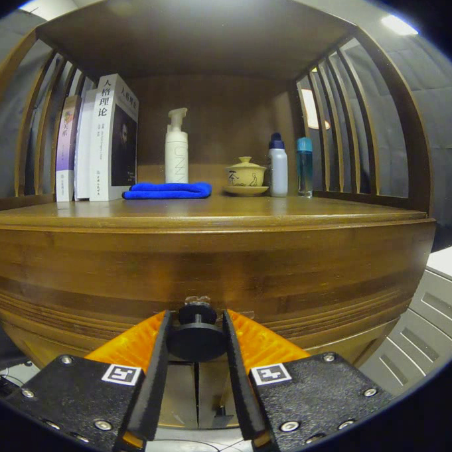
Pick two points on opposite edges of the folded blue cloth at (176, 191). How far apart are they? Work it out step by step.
Real span ≈ 13.8 cm
Edges: (127, 191), (211, 191)
Span in the image = 211 - 127 = 84 px
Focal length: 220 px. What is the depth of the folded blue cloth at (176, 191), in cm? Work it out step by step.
Depth = focal length * real span / span in the image = 220 * 13.8 / 84 = 36.1 cm
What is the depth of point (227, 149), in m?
0.473
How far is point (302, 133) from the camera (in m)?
0.448
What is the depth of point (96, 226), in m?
0.144
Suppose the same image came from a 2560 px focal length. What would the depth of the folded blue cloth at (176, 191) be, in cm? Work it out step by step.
Depth = focal length * real span / span in the image = 2560 * 13.8 / 84 = 420.6 cm
